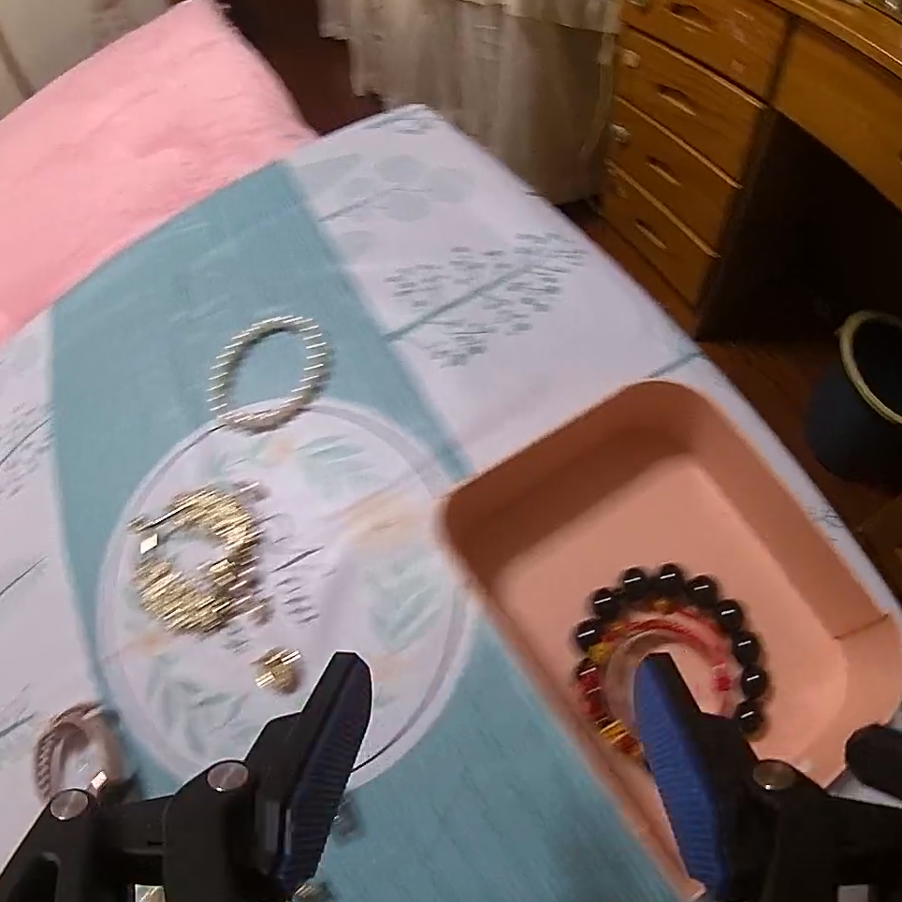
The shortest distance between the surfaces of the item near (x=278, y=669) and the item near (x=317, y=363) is 12 centimetres.
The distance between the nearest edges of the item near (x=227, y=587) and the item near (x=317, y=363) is 4 centimetres.
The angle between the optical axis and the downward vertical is 28 deg.
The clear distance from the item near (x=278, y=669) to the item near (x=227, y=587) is 2 centimetres.
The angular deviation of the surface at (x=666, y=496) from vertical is 88 deg.
